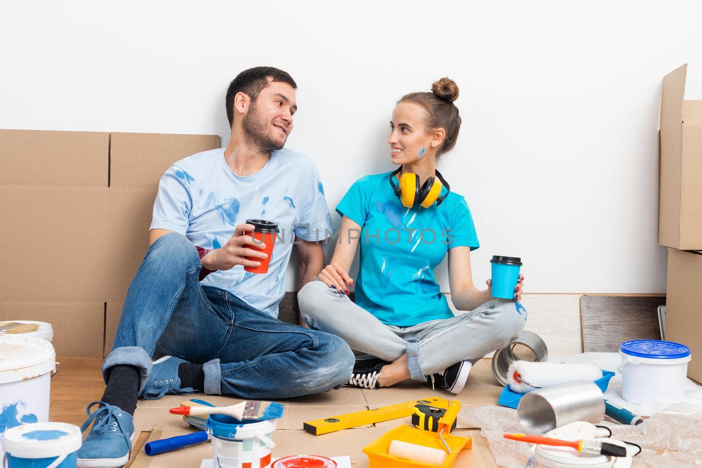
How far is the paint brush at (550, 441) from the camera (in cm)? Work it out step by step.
Opposite edges: (503, 436), (626, 451)
Real size across the line of sight ≈ 23.5 cm
Size in pixels = √((626 - 503)² + (451 - 436)²) = 124 px
Focal length ≈ 620 px
Depth = focal length · real size / size in pixels = 620 · 23.5 / 124 = 117.5 cm
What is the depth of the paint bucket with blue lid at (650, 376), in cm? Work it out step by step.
Opposite edges: (618, 370), (687, 370)
Real size across the line of sight ≈ 19.8 cm
Size in pixels = 687 - 618 = 69 px
Depth = focal length · real size / size in pixels = 620 · 19.8 / 69 = 177.9 cm
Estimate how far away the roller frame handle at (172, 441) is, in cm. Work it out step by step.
Opposite edges: (144, 450), (208, 435)
Real size across the line of sight ≈ 14.4 cm
Size in pixels = √((208 - 144)² + (450 - 435)²) = 66 px
Depth = focal length · real size / size in pixels = 620 · 14.4 / 66 = 135.3 cm
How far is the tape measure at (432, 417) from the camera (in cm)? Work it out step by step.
Opposite edges: (411, 414), (456, 423)
Real size across the line of sight ≈ 10.7 cm
Size in pixels = √((456 - 411)² + (423 - 414)²) = 46 px
Depth = focal length · real size / size in pixels = 620 · 10.7 / 46 = 144.2 cm
